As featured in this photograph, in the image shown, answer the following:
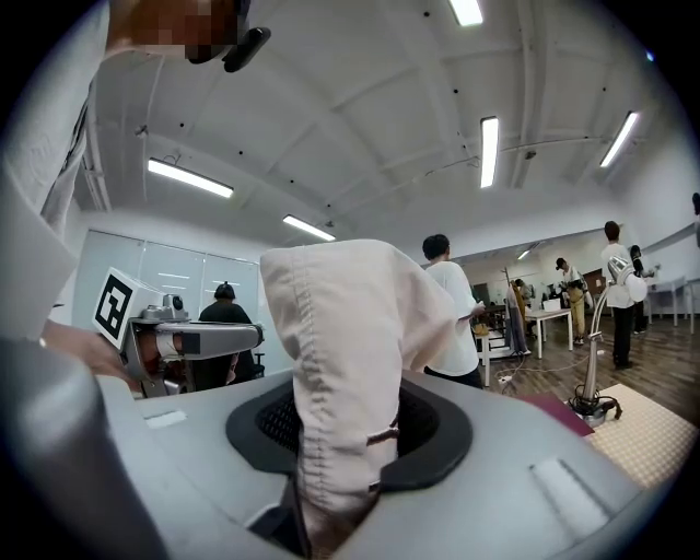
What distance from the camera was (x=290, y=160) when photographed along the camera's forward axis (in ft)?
7.554

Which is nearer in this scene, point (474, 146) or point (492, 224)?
point (474, 146)

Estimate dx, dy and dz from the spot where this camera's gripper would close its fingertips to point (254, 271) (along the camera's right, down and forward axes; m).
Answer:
(-1.920, -0.238, 2.962)

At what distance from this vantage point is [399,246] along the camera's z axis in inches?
149.39

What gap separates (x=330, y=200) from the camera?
3.393 m

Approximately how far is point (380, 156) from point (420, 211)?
1.673m

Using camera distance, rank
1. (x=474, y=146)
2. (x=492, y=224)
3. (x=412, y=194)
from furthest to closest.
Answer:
1. (x=412, y=194)
2. (x=492, y=224)
3. (x=474, y=146)

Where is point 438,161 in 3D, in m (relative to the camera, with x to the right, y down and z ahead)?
(1.599, -2.174, 2.412)

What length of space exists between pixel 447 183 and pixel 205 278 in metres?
4.936

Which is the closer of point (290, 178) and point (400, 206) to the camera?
point (290, 178)

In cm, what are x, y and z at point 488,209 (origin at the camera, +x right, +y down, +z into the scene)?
(282.1, -146.0, 264.1)

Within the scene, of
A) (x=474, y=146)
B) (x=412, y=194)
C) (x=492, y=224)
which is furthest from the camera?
(x=412, y=194)

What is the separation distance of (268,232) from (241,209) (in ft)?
2.570

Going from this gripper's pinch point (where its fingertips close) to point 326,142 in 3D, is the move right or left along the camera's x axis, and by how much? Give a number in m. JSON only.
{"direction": "left", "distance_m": 0.350}

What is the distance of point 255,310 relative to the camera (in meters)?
2.922

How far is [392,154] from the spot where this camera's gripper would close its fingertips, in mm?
3233

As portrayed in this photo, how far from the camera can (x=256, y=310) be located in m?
2.941

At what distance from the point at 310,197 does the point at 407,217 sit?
2292 millimetres

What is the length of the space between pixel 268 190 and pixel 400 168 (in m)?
2.518

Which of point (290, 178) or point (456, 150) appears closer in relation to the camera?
point (456, 150)

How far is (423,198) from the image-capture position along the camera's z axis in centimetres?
344.9

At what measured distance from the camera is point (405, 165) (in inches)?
101.68

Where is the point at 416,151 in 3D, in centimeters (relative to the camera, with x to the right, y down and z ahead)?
(111.8, -218.8, 226.6)

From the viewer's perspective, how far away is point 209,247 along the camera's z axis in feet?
7.905

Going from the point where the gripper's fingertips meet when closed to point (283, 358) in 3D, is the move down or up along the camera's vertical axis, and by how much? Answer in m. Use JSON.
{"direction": "down", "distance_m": 1.570}

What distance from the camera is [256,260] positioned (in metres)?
3.148

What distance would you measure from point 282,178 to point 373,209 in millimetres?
2173
